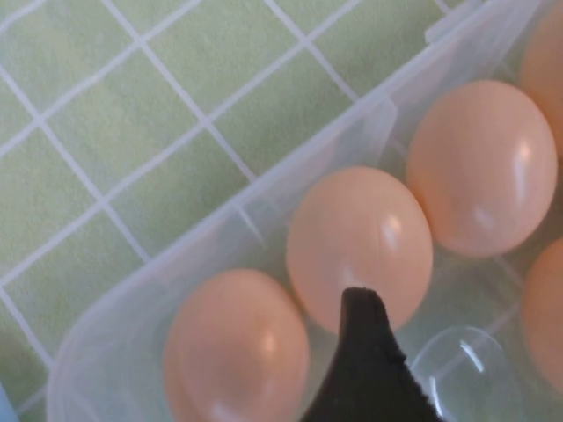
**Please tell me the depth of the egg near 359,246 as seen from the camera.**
Close to 0.142 m.

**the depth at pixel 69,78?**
I'd say 0.203 m.

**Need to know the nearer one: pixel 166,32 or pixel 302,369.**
Pixel 302,369 is nearer.

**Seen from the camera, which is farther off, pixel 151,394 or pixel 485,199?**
Looks like pixel 151,394.

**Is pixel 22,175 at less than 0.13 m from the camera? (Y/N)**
N

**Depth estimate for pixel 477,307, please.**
Close to 0.180 m.

